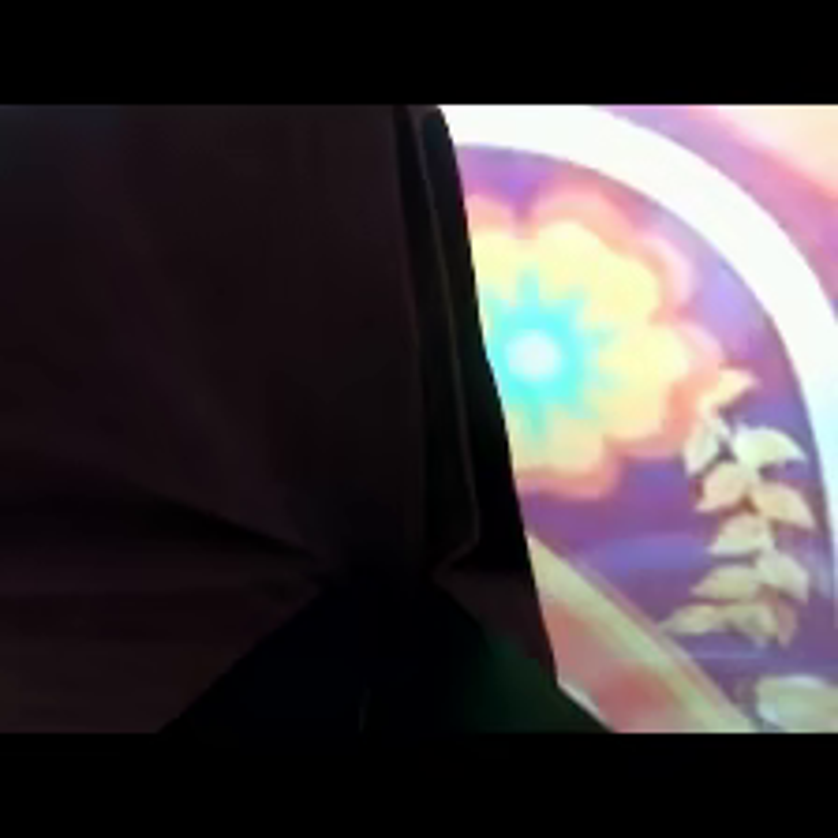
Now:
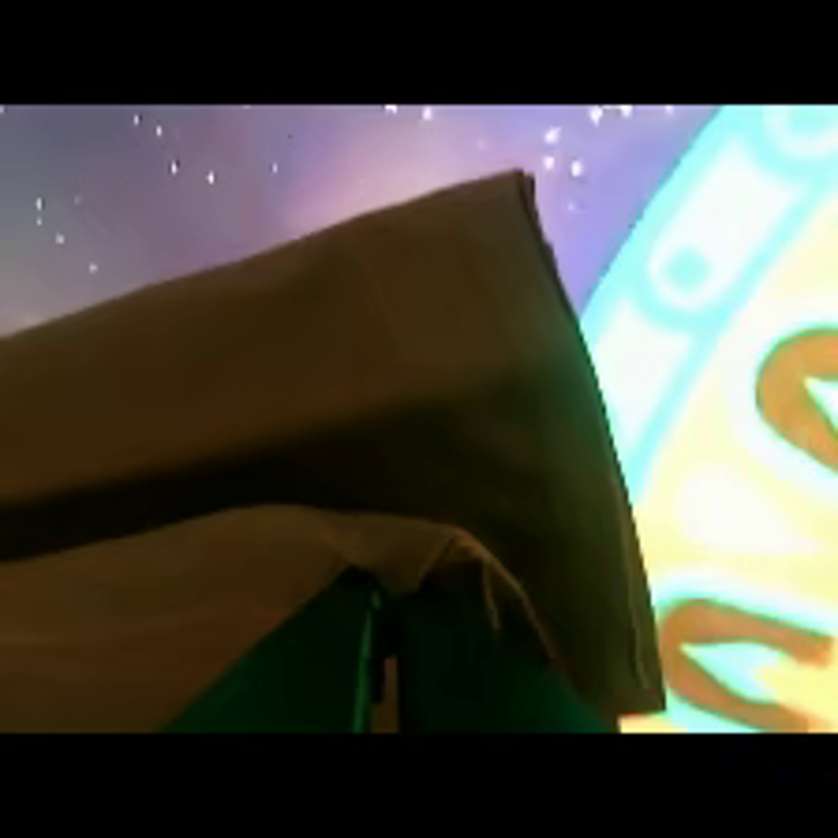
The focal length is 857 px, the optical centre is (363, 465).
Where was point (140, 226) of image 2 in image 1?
out of view
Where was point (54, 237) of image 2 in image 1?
out of view
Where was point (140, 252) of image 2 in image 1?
out of view
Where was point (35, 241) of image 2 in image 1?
out of view
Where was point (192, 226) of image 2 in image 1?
out of view
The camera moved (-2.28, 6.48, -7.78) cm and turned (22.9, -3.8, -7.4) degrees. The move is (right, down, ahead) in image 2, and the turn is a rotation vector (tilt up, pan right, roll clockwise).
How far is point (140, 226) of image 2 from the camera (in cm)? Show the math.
In image 1: out of view, so can't triangulate
Depth by eye ≈ 31.7 cm
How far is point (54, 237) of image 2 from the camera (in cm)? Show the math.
In image 1: out of view, so can't triangulate
Depth by eye ≈ 33.5 cm
